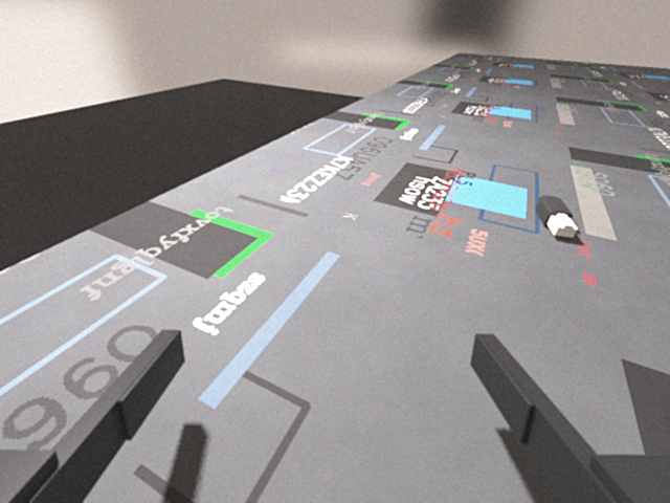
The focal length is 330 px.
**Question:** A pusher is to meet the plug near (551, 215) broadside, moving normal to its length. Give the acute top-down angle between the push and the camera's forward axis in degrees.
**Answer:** 77

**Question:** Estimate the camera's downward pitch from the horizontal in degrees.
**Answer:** 36

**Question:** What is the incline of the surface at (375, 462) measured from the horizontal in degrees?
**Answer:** 0

